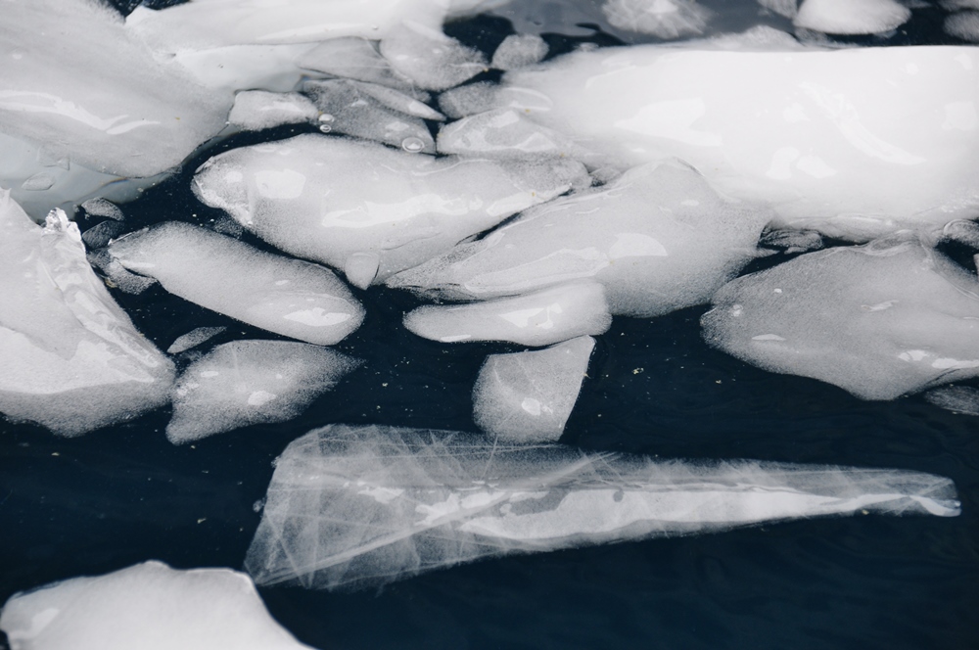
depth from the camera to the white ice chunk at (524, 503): 80.8cm
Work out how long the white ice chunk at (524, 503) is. 58.0cm
